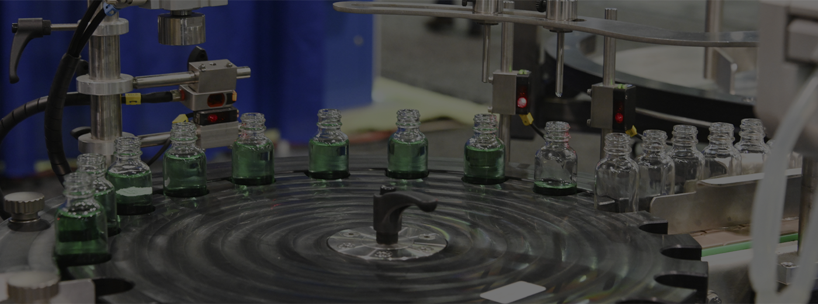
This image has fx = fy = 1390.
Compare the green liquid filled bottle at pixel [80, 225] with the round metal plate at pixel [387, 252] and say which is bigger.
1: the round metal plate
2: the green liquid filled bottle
1
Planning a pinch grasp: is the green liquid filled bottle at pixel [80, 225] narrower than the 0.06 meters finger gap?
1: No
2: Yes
2
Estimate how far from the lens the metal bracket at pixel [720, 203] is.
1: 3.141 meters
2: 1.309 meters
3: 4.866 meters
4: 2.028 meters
2
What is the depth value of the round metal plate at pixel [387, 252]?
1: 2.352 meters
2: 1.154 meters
2
